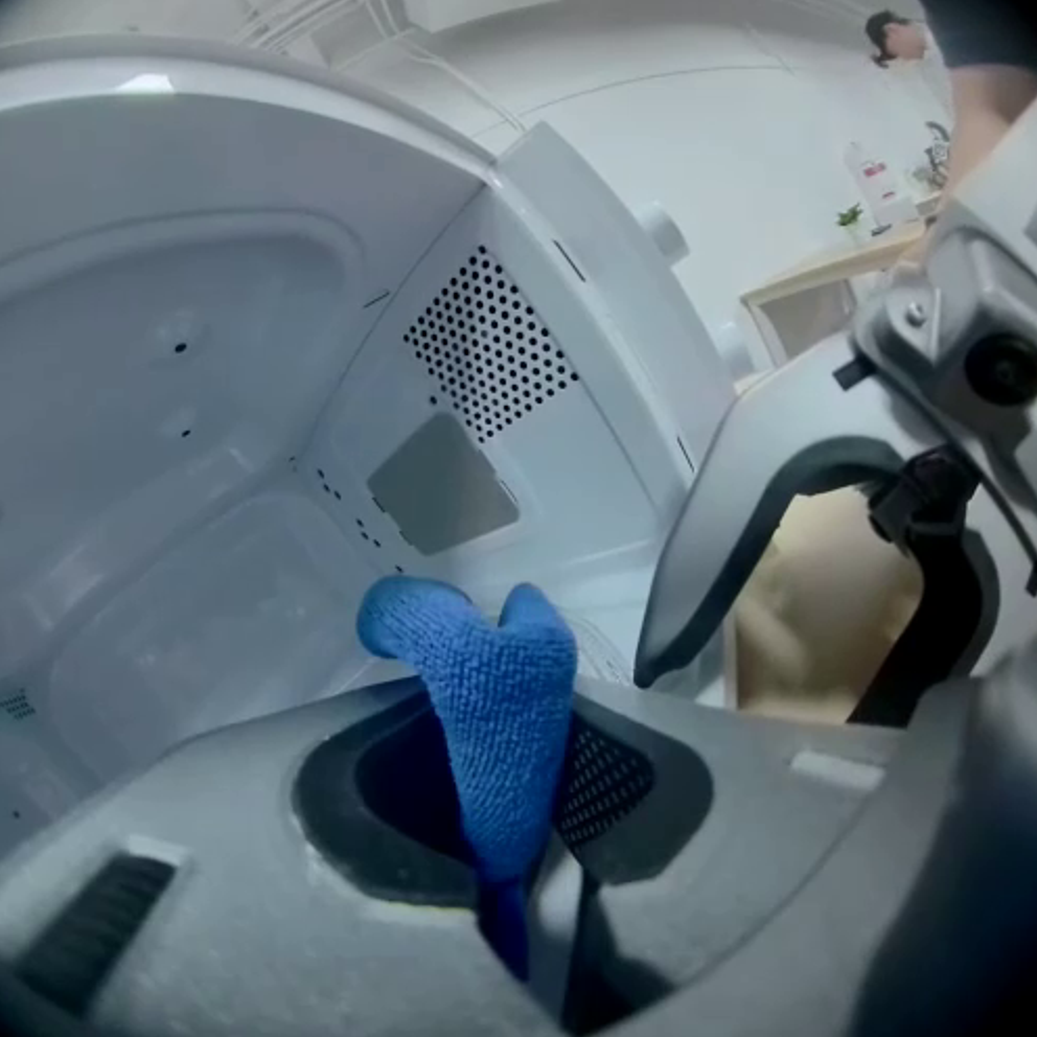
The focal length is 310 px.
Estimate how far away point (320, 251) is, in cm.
7.7
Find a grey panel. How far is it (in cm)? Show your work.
Position in the image: (440, 486)
Edges: (403, 442), (473, 539)
Apparent size = √((473 - 403)² + (539 - 442)²) = 120 px
Real size ≈ 7.1 cm
Depth = focal length × real size / apparent size = 310 × 7.1 / 120 = 18.3 cm
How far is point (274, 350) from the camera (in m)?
0.121
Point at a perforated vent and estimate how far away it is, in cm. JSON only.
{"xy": [494, 350], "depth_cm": 12.2}
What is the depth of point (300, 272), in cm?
8.6
